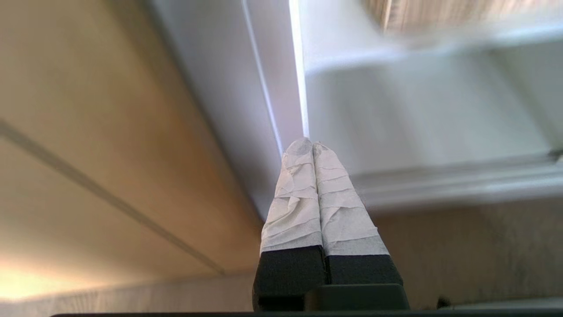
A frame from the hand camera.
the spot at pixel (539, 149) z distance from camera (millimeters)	874
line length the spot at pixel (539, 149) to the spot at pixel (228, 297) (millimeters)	1035
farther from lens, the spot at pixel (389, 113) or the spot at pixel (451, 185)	spot at pixel (389, 113)
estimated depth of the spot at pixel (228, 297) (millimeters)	811
